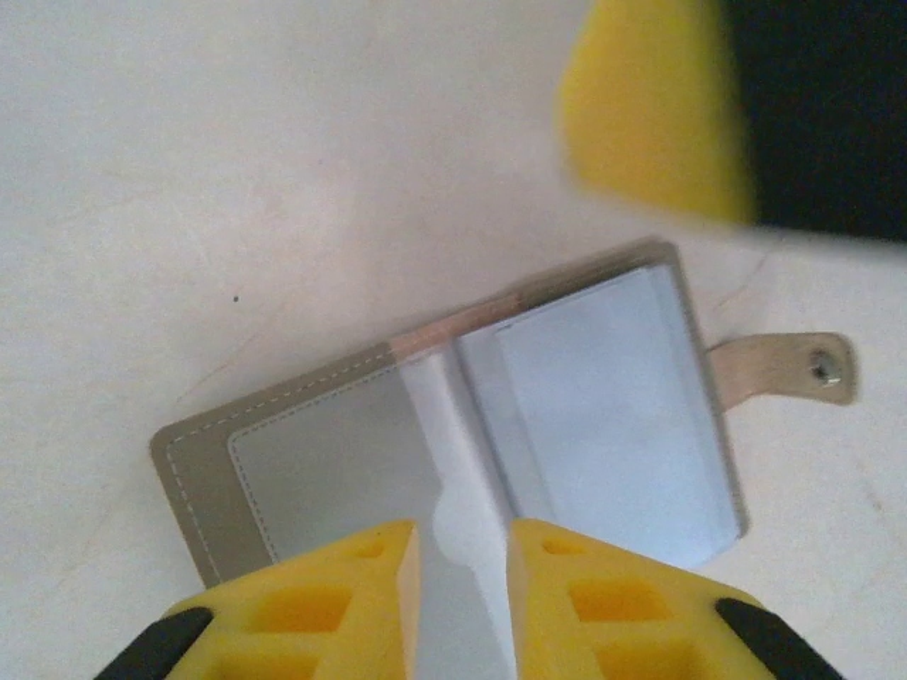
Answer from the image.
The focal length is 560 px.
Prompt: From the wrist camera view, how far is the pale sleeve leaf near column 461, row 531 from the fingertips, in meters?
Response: 0.064 m

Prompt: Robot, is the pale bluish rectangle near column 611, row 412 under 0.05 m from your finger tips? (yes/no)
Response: no

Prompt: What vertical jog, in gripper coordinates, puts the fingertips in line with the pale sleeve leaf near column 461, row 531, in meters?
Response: down 0.043 m

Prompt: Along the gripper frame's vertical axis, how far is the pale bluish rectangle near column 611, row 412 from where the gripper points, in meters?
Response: down 0.023 m

